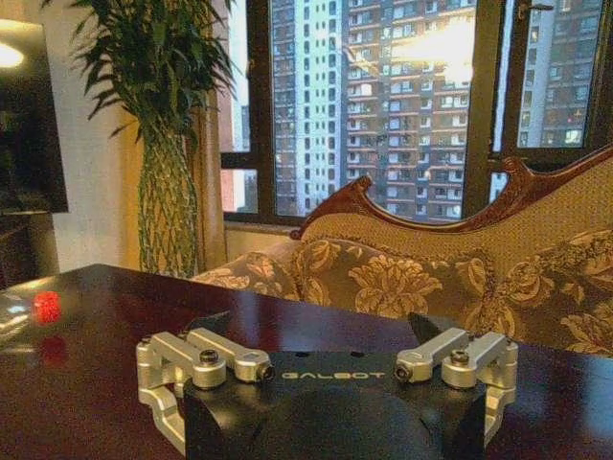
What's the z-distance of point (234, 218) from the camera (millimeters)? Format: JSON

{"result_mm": 2439}

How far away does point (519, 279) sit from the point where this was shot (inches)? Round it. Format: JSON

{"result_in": 41}

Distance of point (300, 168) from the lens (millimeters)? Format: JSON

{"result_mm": 2206}

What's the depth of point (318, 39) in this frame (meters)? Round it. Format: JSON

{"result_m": 2.02}

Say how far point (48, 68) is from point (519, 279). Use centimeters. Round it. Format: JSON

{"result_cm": 201}

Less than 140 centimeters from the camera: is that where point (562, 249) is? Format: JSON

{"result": true}

